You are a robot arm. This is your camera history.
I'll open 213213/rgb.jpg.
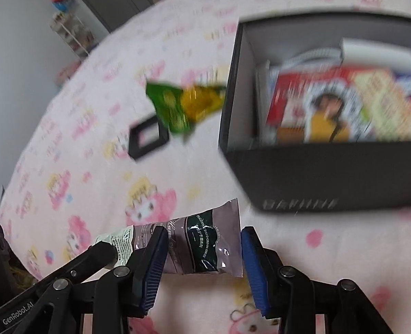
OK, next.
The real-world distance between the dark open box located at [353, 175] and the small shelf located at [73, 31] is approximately 288.1 cm.
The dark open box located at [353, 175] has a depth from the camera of 12.2 cm.
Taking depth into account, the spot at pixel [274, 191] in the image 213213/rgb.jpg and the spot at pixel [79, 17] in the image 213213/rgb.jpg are 314.4 cm apart.
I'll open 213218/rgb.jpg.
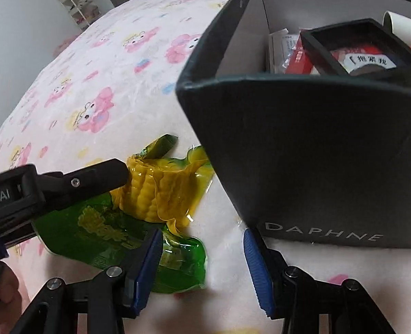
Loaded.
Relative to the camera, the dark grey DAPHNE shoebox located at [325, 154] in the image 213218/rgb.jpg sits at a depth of 4.6 cm.
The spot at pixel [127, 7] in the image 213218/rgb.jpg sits 74.4 cm from the camera.
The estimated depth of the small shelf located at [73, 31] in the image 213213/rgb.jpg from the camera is 177.2 cm.
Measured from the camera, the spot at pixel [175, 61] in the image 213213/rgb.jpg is 43.5 cm away.
